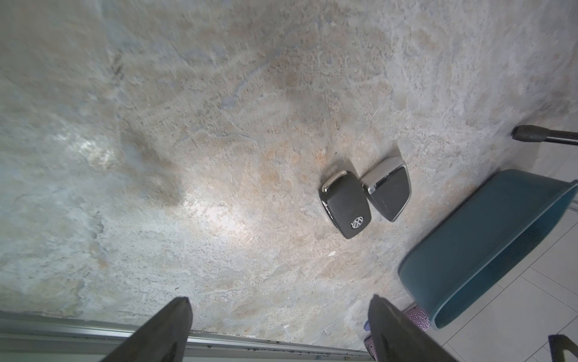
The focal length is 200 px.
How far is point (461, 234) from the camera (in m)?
0.265
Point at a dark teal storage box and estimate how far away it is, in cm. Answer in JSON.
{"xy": [498, 225], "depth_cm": 24.6}
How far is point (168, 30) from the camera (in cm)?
8.4
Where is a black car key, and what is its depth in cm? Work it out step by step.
Position in the image: (342, 195)
Edges: (327, 213), (364, 195)
Size in pixels = √((364 − 327)² + (213 − 195)²) = 41 px
True size ≈ 3.4 cm
Depth = focal length × true size ÷ size in pixels = 200 × 3.4 ÷ 41 = 16.6 cm
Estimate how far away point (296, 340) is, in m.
0.277
